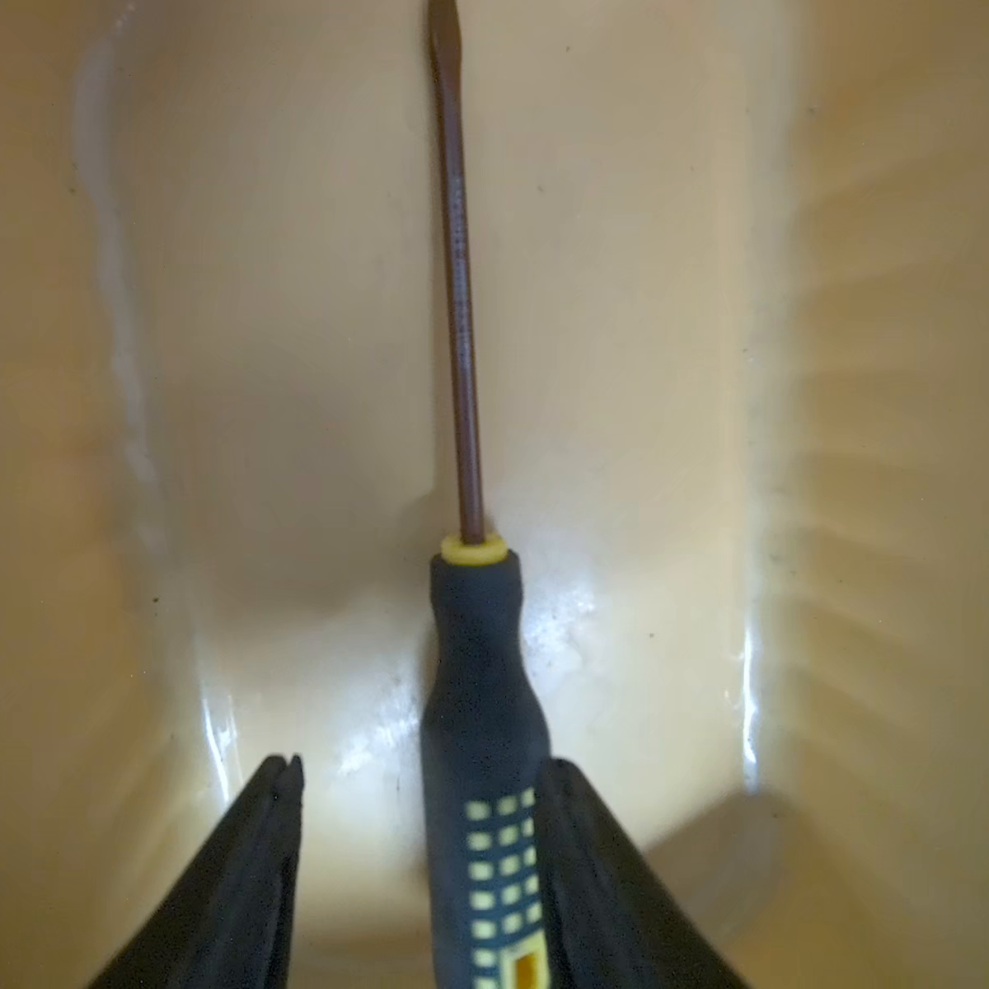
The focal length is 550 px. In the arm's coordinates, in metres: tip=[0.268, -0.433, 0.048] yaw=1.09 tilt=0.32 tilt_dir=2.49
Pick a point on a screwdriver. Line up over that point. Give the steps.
Screwdriver: pixel (485, 729)
Spot straight below the gripper: (412, 694)
Gap right in the image ≈ 0.015 m
Gap up in the image ≈ -0.003 m
Image right, in the arm's axes = (cos(yaw), sin(yaw)) = (cos(1.09), sin(1.09)) = (0.462, 0.887)
Image up, in the arm's axes = (-sin(yaw), cos(yaw)) = (-0.887, 0.462)
Move = gap right × image right + gap up × image up = 0.015 × (0.462, 0.887) + (-0.003) × (-0.887, 0.462) = (0.010, 0.012) m
Goal = tip + move = (0.268, -0.433) + (0.010, 0.012) = (0.278, -0.421) m
Distance to move = √(0.010² + 0.012²) = 0.016 m
Lined up before moving (within 0.02 m)? 0.016 < 0.02, so yes
